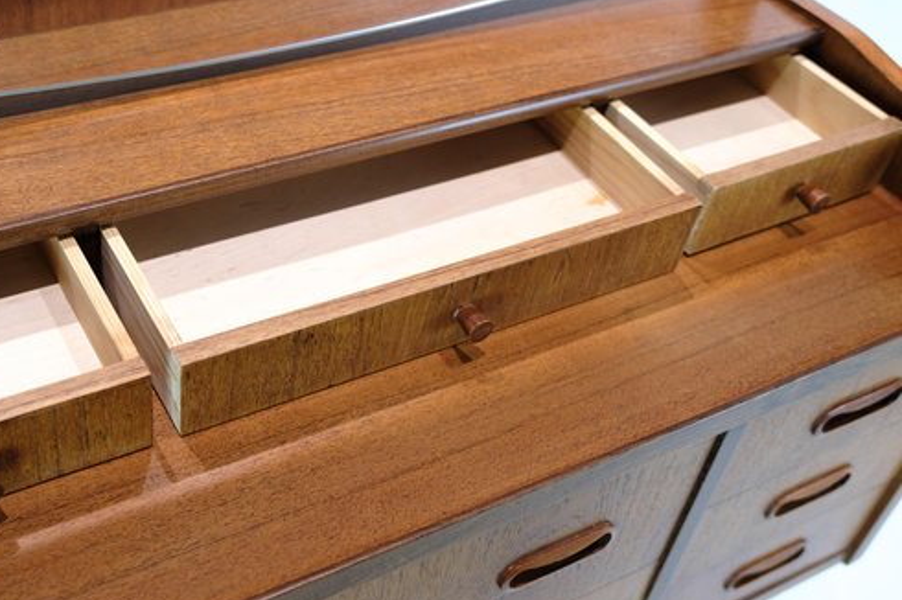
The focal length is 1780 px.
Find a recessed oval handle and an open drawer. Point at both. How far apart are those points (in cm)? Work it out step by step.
Recessed oval handle: at (556, 556), depth ≈ 115.2 cm
Open drawer: at (385, 258), depth ≈ 113.0 cm
Gap in the image plane ≈ 22.1 cm
Depth gap = 115.2 − 113.0 = 2.2 cm
Straight-line distance = √(gap in the image plane² + depth gap²) = √(22.1² + 2.2²) = 22.2 cm
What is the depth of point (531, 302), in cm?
112.0
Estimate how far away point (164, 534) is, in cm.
99.1
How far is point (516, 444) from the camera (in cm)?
105.8
